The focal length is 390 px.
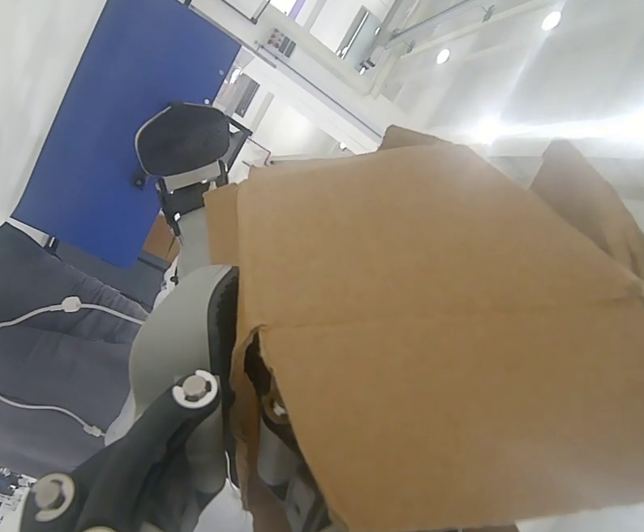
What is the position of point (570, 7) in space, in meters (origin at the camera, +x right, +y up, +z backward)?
(2.721, 2.830, -4.850)

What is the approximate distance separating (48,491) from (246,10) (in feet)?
21.21

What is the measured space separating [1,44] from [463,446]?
380 millimetres

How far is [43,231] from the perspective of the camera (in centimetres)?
53.6

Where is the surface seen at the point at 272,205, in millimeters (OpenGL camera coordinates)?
(-15, 18, -119)

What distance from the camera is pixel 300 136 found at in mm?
7089

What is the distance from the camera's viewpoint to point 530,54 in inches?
210.14

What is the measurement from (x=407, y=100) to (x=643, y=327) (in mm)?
7303

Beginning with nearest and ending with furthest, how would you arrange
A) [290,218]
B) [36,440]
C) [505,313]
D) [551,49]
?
[505,313]
[290,218]
[36,440]
[551,49]

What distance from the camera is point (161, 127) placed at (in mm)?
225

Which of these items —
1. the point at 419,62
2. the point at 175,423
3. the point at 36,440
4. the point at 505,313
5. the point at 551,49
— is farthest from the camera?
the point at 419,62

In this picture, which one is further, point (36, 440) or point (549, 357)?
point (36, 440)

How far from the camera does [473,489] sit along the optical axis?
64 millimetres

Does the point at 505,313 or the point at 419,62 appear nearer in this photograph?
the point at 505,313

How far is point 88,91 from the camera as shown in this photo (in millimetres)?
525

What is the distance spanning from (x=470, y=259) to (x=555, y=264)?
0.02 meters

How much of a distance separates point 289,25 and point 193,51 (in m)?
6.12

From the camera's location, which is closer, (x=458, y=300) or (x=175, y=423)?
(x=175, y=423)

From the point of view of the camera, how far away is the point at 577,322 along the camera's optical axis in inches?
3.65

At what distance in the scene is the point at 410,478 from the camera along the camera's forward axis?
0.07m

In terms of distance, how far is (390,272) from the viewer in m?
0.10

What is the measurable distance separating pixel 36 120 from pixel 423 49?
279.47 inches

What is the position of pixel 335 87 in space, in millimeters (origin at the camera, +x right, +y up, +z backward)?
(182, 2686, -6257)
